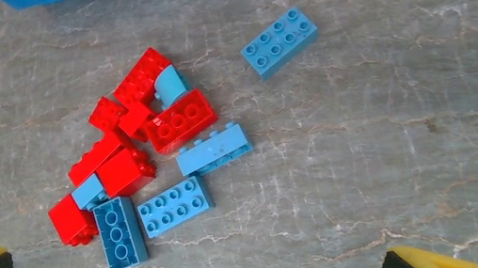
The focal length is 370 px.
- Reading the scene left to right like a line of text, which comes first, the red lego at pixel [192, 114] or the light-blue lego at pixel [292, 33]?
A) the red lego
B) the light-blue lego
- A)
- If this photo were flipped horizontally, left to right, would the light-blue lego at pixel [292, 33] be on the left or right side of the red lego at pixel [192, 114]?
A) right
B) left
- B)
